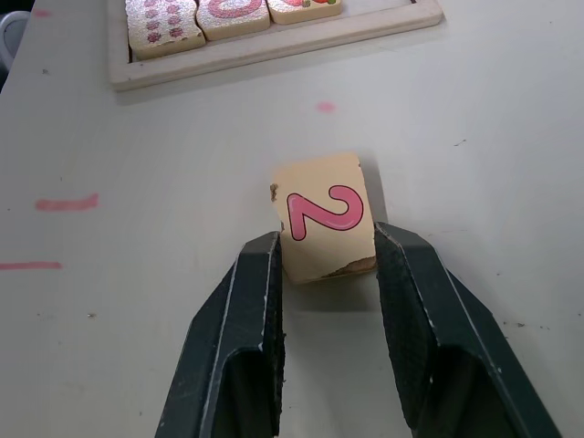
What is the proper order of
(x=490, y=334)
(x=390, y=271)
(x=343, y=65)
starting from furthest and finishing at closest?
(x=343, y=65) > (x=390, y=271) > (x=490, y=334)

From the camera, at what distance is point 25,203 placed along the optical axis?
0.382ft

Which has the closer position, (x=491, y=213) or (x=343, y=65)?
(x=491, y=213)

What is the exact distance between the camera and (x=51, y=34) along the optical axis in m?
0.149

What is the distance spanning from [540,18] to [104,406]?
0.632ft

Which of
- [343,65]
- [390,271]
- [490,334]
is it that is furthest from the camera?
[343,65]

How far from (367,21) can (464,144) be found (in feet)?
0.200

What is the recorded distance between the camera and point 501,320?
0.302 feet

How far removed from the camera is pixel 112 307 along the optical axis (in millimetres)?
100

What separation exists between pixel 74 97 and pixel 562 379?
6.94 inches

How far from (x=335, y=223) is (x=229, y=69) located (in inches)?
2.96

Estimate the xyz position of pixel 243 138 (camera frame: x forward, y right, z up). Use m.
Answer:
(0.122, -0.017, 0.027)

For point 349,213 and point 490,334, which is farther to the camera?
point 349,213

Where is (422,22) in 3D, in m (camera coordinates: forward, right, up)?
(0.135, 0.050, 0.074)

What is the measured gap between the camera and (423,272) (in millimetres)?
72

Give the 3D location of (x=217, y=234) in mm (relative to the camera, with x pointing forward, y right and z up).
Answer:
(107, -22, -5)

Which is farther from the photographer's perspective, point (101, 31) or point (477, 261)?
point (101, 31)

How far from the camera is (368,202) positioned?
102mm

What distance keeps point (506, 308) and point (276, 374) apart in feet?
0.211

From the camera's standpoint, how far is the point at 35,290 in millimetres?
104

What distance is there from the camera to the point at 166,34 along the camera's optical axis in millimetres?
136

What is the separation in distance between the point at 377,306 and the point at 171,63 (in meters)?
0.112

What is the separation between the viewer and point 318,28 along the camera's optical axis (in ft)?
0.442
